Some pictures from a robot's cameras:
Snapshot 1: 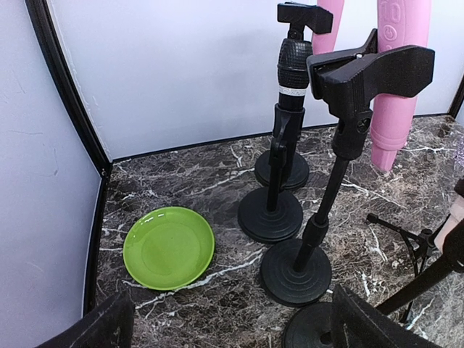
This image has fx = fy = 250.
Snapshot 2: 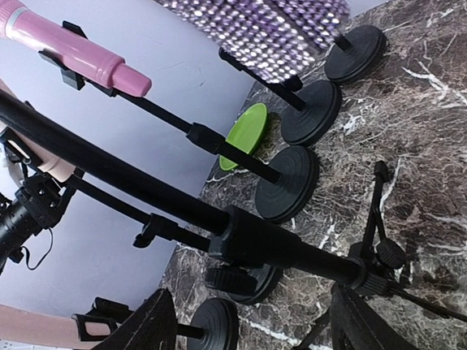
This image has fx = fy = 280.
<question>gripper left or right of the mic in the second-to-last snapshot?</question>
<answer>Left.</answer>
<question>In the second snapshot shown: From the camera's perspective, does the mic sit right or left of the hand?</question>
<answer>Left.</answer>
